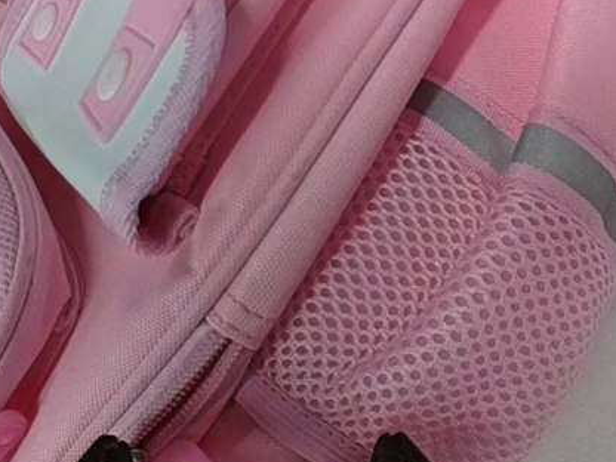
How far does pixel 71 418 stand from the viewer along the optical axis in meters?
0.10

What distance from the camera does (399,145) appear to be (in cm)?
10.3

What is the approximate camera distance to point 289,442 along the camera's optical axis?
9.6 centimetres

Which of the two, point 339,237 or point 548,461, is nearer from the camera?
point 339,237

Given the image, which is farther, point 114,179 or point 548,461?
point 548,461

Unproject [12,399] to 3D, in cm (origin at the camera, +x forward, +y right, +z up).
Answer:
(11.2, -7.5, -4.5)

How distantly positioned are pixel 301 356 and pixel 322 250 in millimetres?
21

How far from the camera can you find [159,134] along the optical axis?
0.10 m

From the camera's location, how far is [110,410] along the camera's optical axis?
0.10 m

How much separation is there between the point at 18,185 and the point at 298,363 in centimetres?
8.8

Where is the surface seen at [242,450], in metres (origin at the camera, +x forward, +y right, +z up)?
(0.100, -0.013, -0.046)

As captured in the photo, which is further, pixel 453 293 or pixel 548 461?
pixel 548 461

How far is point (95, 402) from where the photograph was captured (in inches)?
3.78

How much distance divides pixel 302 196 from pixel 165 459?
5.9 centimetres

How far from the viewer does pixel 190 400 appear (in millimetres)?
96

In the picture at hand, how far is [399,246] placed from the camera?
3.93 inches

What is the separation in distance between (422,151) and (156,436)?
0.262 feet
